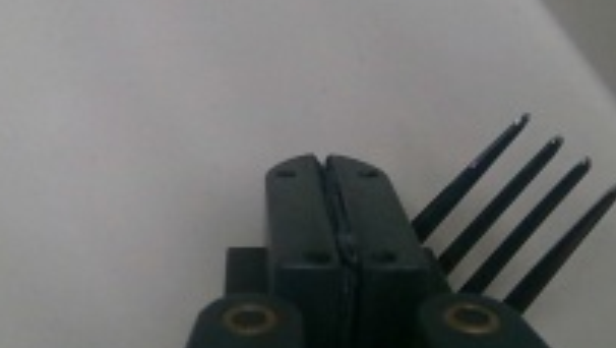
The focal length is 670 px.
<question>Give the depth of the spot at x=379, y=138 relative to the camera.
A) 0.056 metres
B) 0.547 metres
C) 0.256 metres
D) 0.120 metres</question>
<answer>D) 0.120 metres</answer>
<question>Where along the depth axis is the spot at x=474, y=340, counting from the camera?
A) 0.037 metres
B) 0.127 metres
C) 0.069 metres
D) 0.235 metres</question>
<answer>C) 0.069 metres</answer>
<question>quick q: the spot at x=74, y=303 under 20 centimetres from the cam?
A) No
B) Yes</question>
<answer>B) Yes</answer>
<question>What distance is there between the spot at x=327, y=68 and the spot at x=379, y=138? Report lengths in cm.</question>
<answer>1.6 centimetres</answer>
